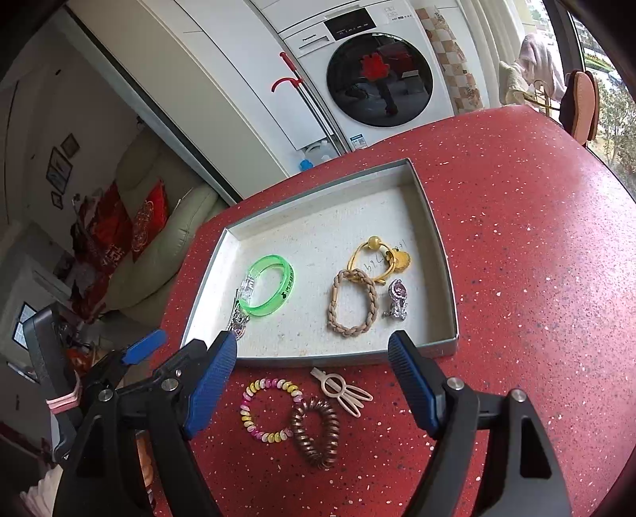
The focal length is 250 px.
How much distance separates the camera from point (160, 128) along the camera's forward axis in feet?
2.581

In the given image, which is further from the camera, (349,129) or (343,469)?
(349,129)

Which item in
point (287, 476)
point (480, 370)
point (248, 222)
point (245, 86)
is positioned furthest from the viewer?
point (245, 86)

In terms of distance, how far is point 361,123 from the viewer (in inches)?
40.18

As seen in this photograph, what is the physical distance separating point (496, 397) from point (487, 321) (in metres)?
0.109

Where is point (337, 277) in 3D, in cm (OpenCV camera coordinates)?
(2.4, 0.5, 22.6)

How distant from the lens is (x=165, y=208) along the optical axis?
1222mm

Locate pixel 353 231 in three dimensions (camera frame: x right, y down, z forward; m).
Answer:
(0.047, -0.046, 0.269)

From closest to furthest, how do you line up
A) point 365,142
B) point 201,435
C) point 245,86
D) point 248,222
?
point 201,435 → point 248,222 → point 245,86 → point 365,142

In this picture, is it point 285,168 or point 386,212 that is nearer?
point 386,212

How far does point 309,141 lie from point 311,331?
1204 millimetres

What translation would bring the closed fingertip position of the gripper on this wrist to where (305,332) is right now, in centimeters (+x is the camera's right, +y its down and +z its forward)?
(-0.7, 2.1, 9.8)

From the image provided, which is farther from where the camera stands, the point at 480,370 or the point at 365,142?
the point at 365,142

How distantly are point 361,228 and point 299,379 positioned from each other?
0.171 meters

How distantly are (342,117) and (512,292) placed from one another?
1.143m

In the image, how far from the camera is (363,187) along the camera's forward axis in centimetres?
28.5

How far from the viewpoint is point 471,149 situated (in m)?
0.246

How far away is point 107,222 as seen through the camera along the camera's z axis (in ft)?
4.940

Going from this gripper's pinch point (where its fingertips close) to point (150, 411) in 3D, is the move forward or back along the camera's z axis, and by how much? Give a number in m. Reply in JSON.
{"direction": "back", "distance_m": 0.074}

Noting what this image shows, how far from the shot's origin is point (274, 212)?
0.337 m

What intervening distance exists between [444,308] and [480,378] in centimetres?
6.3

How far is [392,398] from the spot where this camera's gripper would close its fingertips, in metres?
0.087

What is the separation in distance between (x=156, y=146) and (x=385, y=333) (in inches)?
64.80

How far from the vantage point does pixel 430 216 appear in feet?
0.627

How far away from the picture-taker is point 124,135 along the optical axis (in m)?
1.444

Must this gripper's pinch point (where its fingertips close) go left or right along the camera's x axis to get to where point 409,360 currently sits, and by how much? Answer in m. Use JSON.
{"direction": "right", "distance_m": 0.037}

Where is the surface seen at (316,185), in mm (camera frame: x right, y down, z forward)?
(9, -141, 380)
